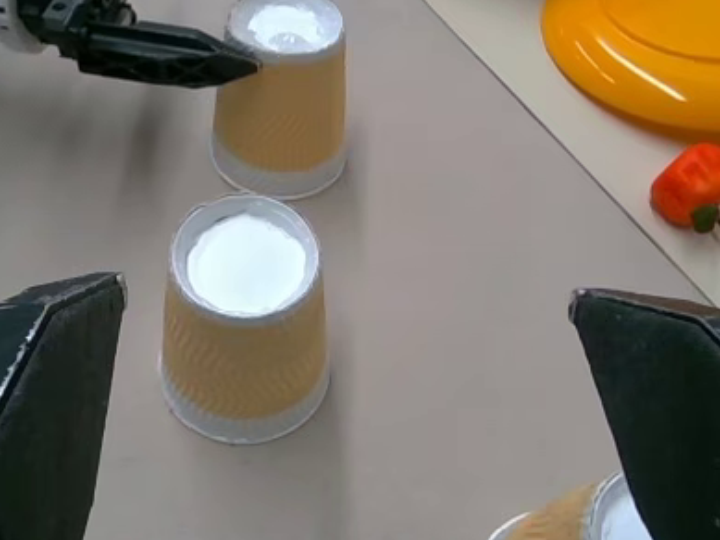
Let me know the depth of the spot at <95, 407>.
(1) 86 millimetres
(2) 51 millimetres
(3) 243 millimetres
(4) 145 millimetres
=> 1
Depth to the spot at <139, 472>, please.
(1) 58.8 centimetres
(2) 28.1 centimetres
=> 2
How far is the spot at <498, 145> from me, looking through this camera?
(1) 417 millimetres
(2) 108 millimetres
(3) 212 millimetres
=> 1
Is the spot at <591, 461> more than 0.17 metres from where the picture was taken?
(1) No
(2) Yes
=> 2
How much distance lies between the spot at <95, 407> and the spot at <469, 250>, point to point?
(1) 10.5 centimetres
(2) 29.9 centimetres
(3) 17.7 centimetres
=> 2
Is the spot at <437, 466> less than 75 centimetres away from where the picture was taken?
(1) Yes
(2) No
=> 1
